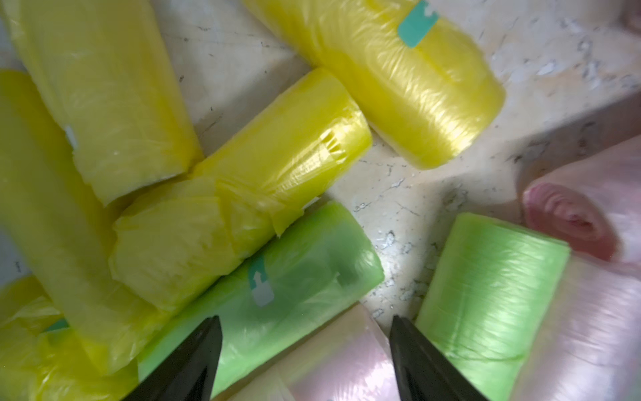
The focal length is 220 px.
- A hand sweeping in sideways from the right side of the frame would come level with which one first, the green roll at (x=501, y=265) or the pink roll at (x=341, y=366)?
1) the green roll
2) the pink roll
- 1
- Suppose the long yellow roll at (x=201, y=223) gets towed away from the pink roll at (x=341, y=366). Which side of the long yellow roll at (x=201, y=223) is at the back, left or right?
1) right
2) left
- 1
- With 12 o'clock as straight ahead, which is closer to the direction of the green roll at (x=501, y=265) for a viewer at the camera looking where it looks: 3 o'clock or 9 o'clock?
1) 3 o'clock
2) 9 o'clock
- 1
